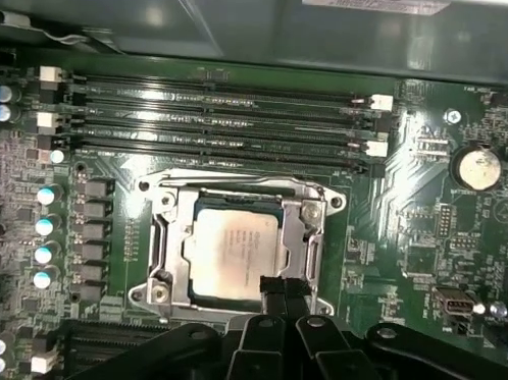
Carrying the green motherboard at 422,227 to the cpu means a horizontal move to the left in the frame.
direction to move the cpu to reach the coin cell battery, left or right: right
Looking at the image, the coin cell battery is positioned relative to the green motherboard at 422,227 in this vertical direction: up.
